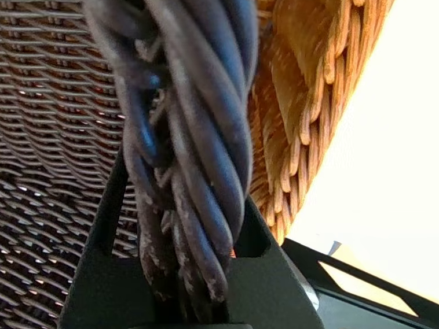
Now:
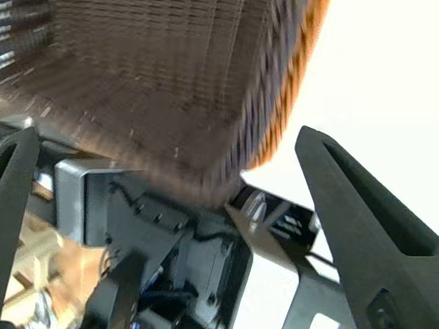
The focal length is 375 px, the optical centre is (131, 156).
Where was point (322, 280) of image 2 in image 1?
[351, 297]
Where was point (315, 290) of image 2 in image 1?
[342, 307]
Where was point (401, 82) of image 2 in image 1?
out of view
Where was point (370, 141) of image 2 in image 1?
[416, 140]
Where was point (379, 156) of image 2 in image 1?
[427, 158]
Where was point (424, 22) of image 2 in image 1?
out of view
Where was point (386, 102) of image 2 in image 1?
out of view
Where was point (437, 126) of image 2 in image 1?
out of view
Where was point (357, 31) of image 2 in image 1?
out of view
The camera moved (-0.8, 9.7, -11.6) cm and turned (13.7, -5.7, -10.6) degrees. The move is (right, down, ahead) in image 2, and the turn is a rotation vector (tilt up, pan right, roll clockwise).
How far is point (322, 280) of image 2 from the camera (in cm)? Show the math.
In image 1: (351, 297)
Lens distortion: small
Without the rotation = (351, 297) rotated by (-13.7, 5.7, 10.6) degrees = (398, 481)
Disparity in y = 481 - 280 = 201 px
Pixels from centre = 481 - 156 = 325 px
Depth = (focal length × move down - pixels from centre × move ahead) / disparity = (375 × 9.7 - 325 × (-11.6)) / 201 = (3637.5 - (-3770)) / 201 = 7407.5 / 201 = 36.9 cm
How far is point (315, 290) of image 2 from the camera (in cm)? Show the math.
In image 1: (342, 307)
Lens distortion: small
Without the rotation = (342, 307) rotated by (-13.7, 5.7, 10.6) degrees = (385, 492)
Disparity in y = 492 - 290 = 202 px
Pixels from centre = 492 - 156 = 336 px
Depth = (focal length × move down - pixels from centre × move ahead) / disparity = (375 × 9.7 - 336 × (-11.6)) / 202 = (3637.5 - (-3897.6)) / 202 = 7535.1 / 202 = 37.3 cm
